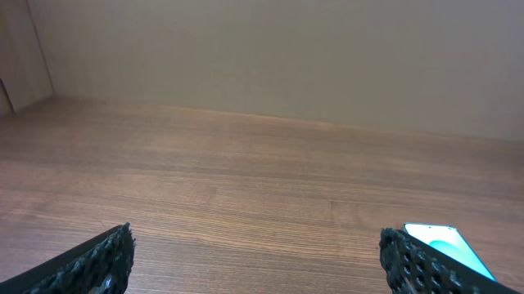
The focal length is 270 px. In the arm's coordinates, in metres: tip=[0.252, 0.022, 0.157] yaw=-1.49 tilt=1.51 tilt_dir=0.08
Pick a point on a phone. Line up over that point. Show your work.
Phone: at (440, 236)
Where the gripper would land: below the picture
Gap right in the picture ~ 0.236 m
Gap up in the picture ~ 0.166 m
Picture right, in the arm's axes = (cos(yaw), sin(yaw)) = (cos(-1.49), sin(-1.49)) = (0.081, -0.997)
Picture up, in the arm's axes = (-sin(yaw), cos(yaw)) = (0.997, 0.081)
Move = gap right * picture right + gap up * picture up = 0.236 * (0.081, -0.997) + 0.166 * (0.997, 0.081) = (0.185, -0.222) m
New position = tip + move = (0.252, 0.022) + (0.185, -0.222) = (0.437, -0.200) m
Distance to move = sqrt(0.185**2 + (-0.222)**2) = 0.289 m
Lined up to begin with (within 0.02 m)? 0.289 >= 0.02, so no
